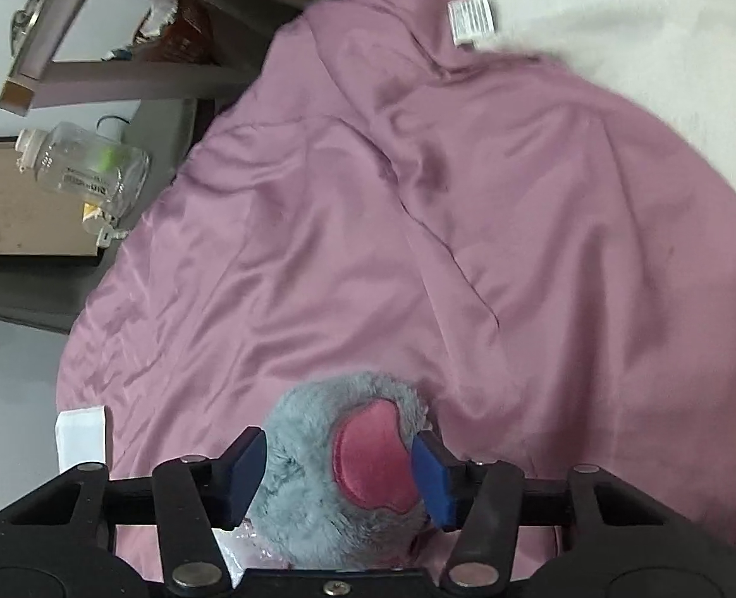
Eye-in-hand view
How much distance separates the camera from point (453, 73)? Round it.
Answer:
24 cm
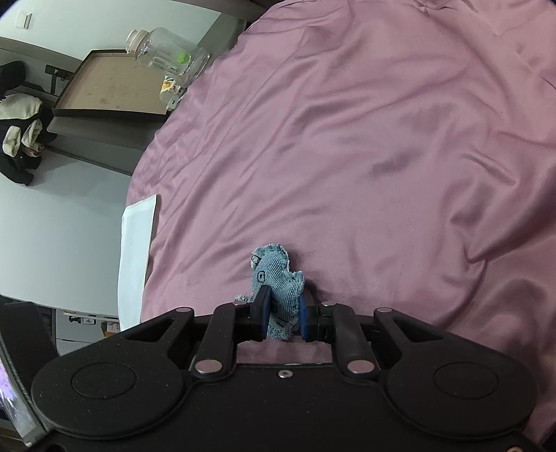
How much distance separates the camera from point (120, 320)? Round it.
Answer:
49 cm
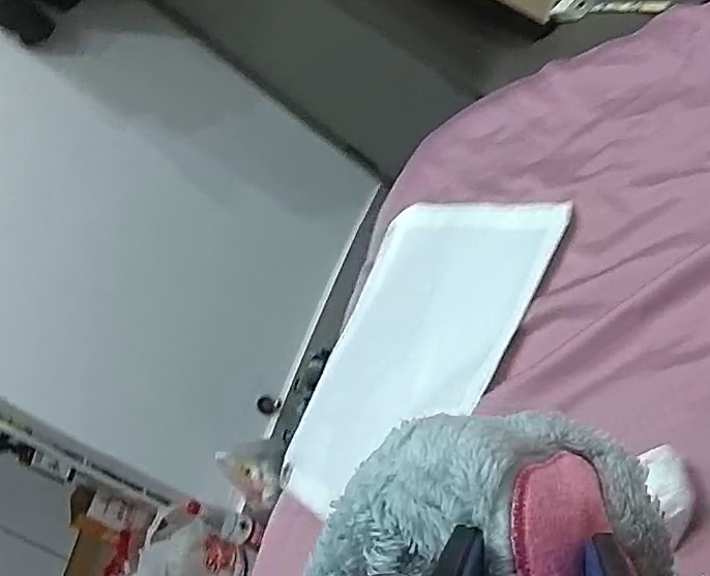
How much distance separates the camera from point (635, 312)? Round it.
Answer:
44 cm
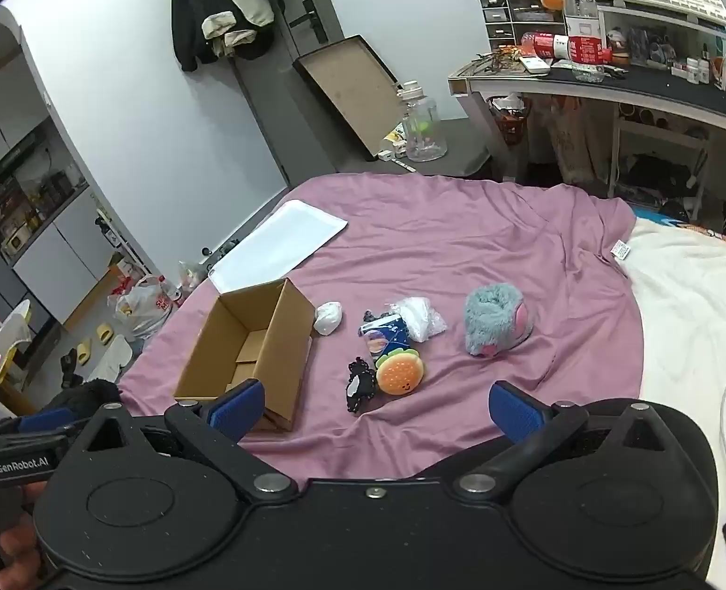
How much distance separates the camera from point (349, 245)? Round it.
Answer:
67 cm
